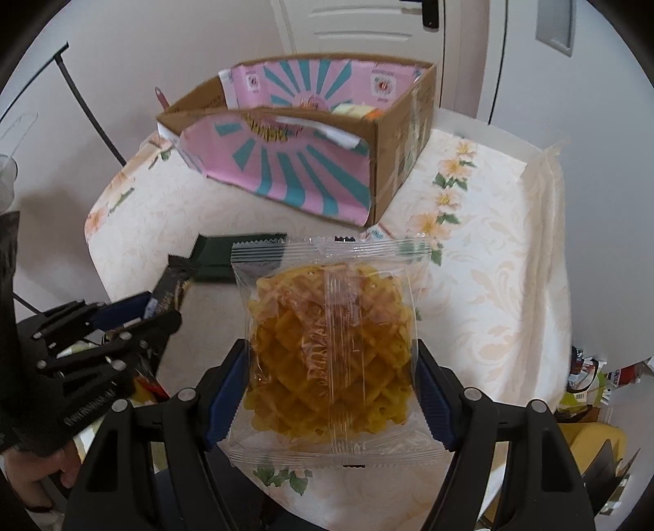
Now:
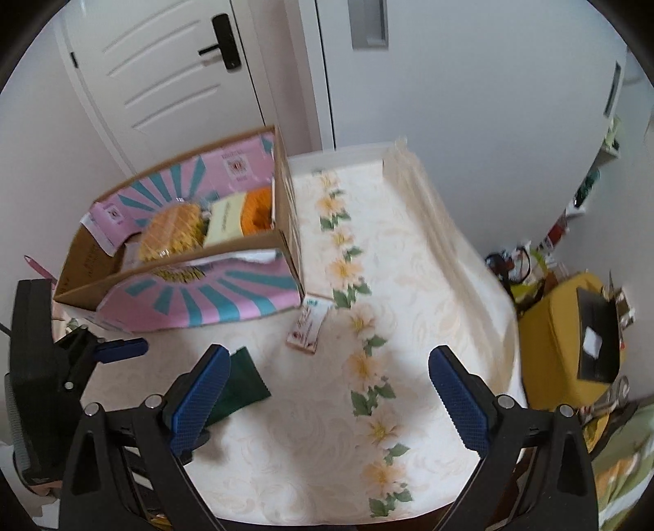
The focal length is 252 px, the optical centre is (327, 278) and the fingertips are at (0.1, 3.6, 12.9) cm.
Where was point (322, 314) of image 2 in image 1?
[378, 249]
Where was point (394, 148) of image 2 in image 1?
[544, 153]
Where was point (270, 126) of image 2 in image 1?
[429, 63]
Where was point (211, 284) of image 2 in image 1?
[290, 154]
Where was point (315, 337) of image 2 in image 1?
[356, 263]
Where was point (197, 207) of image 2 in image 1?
[327, 102]
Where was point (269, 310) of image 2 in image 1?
[331, 214]
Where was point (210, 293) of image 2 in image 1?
[286, 165]
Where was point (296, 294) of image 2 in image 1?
[365, 213]
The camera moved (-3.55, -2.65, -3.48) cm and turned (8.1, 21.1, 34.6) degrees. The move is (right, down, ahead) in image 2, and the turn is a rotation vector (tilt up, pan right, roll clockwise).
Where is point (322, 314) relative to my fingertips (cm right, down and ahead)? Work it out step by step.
Match in image 1: (378, 249)
Lens distortion: small
With the camera's turn undone = (378, 249) rotated by (-8.1, -21.1, -34.6) degrees = (275, 287)
Parallax in x = 275 - 322 = -47 px
Pixels from centre = 275 - 327 = -52 px
Depth = (focal length × move right - pixels from centre × move ahead) / parallax = (252 × (-3.55) - (-52) × (-3.48)) / (-47) = (-894.6 - 180.96) / (-47) = -1075.56 / (-47) = 22.9 cm
Right of the camera = (x - centre x) × depth / focal length = (322 - 327) × 22.9 / 252 = -0.5 cm
Down from the camera = (y - centre y) × depth / focal length = (314 - 278) × 22.9 / 252 = 3.3 cm
Offset = (right, down, depth) - fingertips = (-0.5, 3.3, 22.9) - (0.1, 3.6, 12.9) = (-0.6, -0.3, 10.0) cm
Would closing now pinch that exact spot? no
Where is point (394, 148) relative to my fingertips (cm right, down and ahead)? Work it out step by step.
Match in image 1: (544, 153)
Lens distortion: too large to triangulate
Depth by eye ≈ 27.9 cm
Right of the camera ≈ 8.5 cm
Down from the camera ≈ -16.5 cm
Offset = (right, down, depth) - fingertips = (8.5, -16.5, 27.9) - (0.1, 3.6, 12.9) = (8.4, -20.1, 15.0) cm
Would closing now pinch that exact spot? no
